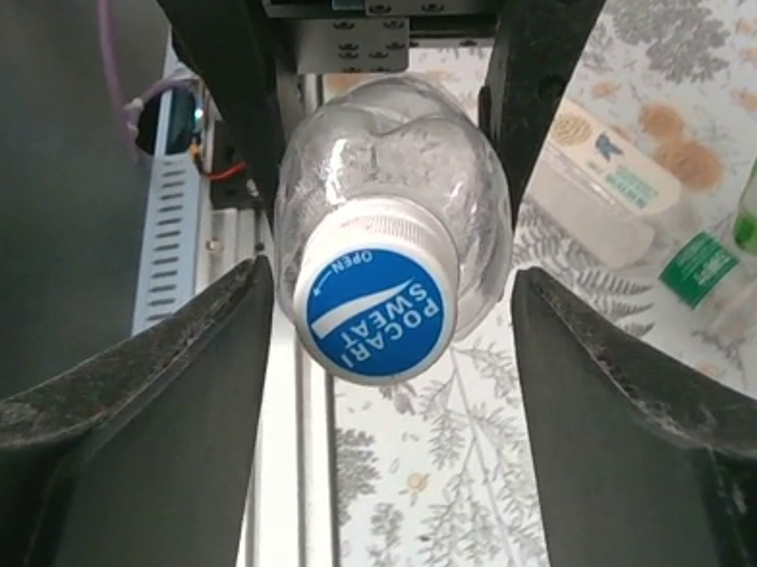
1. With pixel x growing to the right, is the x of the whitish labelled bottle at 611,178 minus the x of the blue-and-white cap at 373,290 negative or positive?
positive
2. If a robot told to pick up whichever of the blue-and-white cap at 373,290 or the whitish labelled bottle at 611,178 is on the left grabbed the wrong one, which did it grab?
the whitish labelled bottle
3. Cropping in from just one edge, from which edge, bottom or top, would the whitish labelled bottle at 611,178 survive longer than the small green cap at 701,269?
bottom
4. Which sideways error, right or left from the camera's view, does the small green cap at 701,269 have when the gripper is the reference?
right
